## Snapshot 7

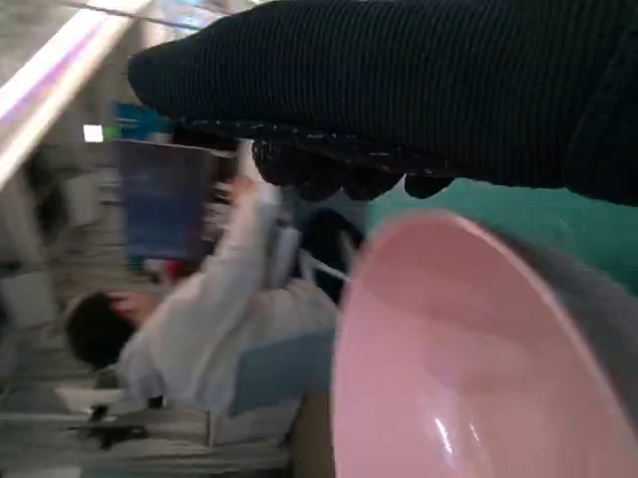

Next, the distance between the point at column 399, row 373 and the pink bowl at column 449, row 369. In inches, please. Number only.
1.1
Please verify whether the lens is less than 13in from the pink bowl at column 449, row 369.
Yes.
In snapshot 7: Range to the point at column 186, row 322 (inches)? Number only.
36.5
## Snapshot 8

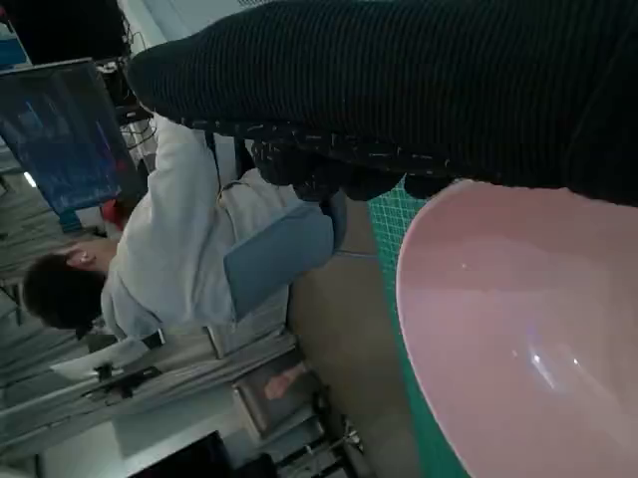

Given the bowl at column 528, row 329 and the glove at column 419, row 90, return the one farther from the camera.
bowl
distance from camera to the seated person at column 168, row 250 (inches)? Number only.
34.9
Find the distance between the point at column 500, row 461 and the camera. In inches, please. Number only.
8.3
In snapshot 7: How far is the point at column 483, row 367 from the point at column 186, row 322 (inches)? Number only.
33.2
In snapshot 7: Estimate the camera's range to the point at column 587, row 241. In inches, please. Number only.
8.3
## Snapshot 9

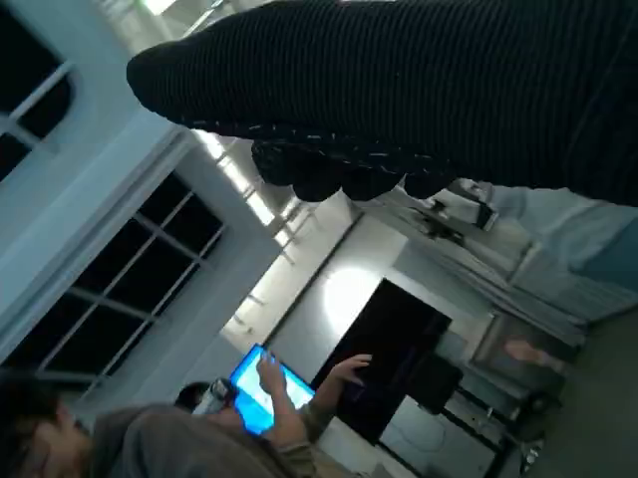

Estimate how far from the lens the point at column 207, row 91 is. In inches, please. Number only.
3.1
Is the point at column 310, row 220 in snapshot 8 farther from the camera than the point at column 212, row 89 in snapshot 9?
Yes.
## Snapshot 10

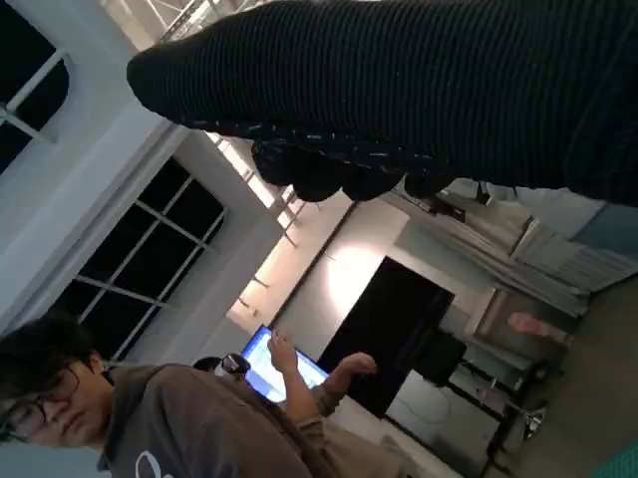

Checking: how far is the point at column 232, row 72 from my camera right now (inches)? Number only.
2.9
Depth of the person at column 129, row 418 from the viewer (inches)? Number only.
25.7
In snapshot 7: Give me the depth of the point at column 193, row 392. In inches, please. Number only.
37.6
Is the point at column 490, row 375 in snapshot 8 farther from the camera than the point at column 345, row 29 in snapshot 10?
Yes.
